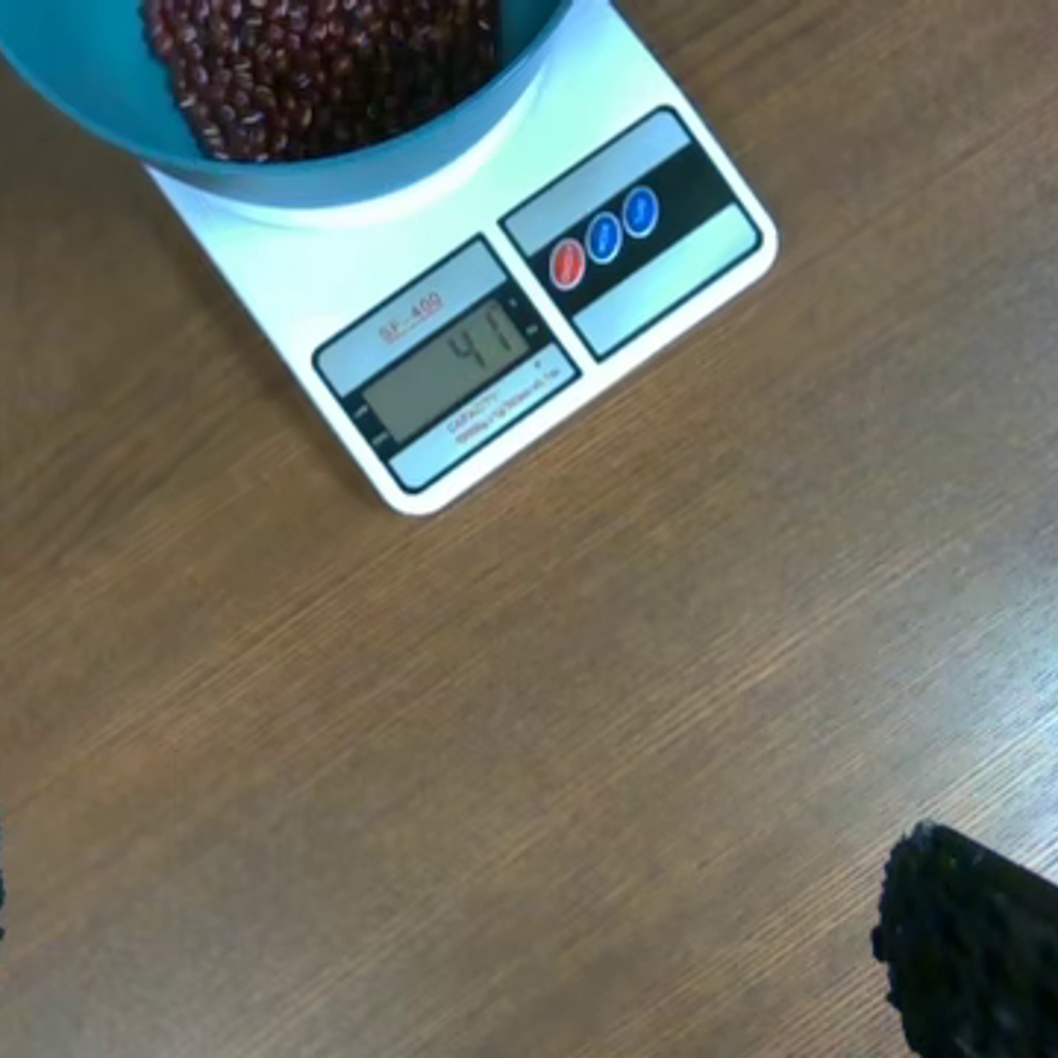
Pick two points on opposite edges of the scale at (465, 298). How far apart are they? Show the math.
Physical size ≈ 15.3 cm
Opposite edges: (280, 352), (668, 76)
Size in pixels = √((668 - 280)² + (352 - 76)²) = 476 px
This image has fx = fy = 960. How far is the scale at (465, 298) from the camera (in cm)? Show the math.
Depth = focal length · physical size / size in pixels = 960 · 15.3 / 476 = 30.9 cm
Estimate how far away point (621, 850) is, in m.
0.306
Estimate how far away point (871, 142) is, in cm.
32.4
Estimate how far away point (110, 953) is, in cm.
30.8
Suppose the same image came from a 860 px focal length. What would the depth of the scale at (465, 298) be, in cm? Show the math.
Depth = focal length · physical size / size in pixels = 860 · 15.3 / 476 = 27.6 cm
